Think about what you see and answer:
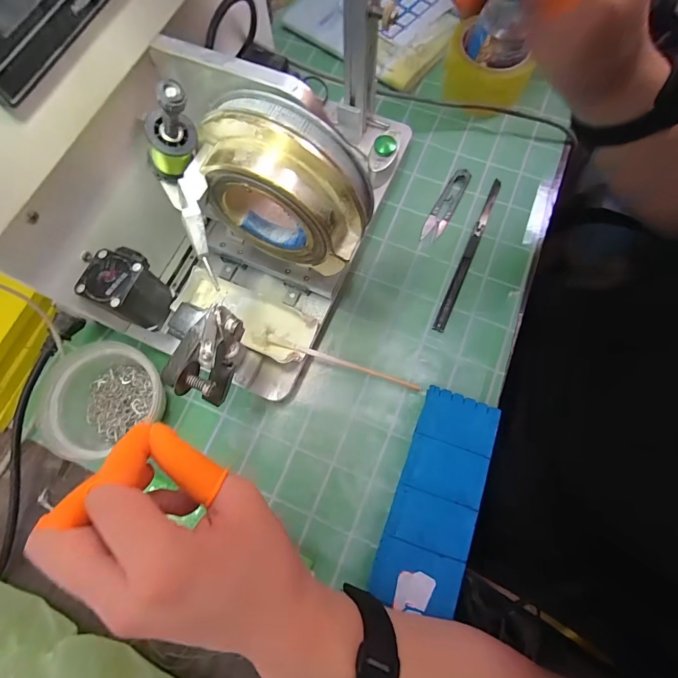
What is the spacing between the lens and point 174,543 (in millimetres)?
170

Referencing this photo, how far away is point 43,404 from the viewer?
307mm

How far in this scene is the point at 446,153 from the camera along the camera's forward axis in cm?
41.9

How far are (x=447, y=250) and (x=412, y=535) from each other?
0.28 m

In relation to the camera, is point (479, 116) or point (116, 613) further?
point (479, 116)

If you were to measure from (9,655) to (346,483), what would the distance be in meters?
0.26

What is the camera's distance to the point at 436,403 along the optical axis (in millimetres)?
323

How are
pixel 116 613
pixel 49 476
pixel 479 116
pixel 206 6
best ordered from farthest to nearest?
pixel 479 116 → pixel 49 476 → pixel 206 6 → pixel 116 613

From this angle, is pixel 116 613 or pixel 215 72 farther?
pixel 215 72

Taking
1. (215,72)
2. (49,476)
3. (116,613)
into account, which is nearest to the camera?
(116,613)

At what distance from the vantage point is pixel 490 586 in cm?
34.2

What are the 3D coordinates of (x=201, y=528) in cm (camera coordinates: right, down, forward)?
(-7.0, 9.6, 18.2)

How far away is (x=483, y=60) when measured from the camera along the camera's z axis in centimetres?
39.1

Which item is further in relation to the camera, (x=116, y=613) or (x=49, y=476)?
(x=49, y=476)

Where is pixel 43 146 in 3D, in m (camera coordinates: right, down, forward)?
(-0.156, -0.102, 0.189)

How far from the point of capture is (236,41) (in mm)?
343

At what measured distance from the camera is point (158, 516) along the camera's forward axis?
0.17 m

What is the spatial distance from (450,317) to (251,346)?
0.663 feet

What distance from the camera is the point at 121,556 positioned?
0.16m

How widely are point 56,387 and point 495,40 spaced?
0.54 meters

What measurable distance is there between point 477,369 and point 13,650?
16.51 inches

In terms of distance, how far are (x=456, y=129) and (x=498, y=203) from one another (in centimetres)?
11.0

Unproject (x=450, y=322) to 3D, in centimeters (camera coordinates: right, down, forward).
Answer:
(11.4, -1.7, 36.7)
